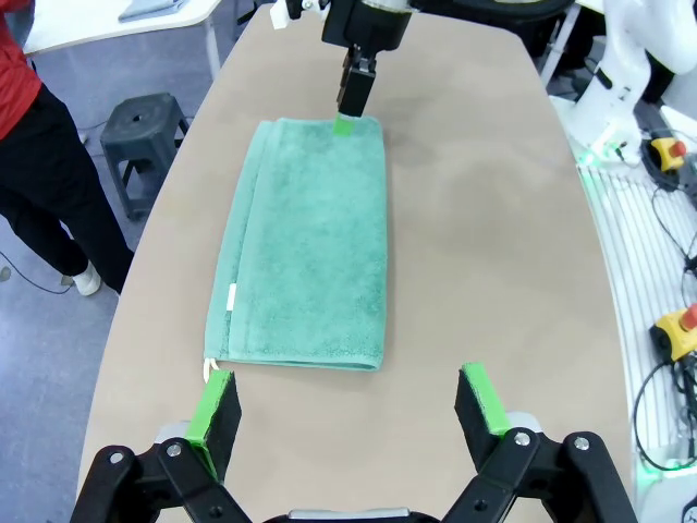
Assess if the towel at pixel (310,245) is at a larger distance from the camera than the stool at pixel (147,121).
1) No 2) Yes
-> 1
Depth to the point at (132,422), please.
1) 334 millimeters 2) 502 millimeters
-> 1
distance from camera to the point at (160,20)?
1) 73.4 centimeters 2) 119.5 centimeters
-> 1
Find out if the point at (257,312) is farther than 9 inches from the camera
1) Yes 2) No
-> 1
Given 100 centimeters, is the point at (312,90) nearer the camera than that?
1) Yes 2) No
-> 1
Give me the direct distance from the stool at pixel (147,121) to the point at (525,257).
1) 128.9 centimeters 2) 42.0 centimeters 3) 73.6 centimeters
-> 1
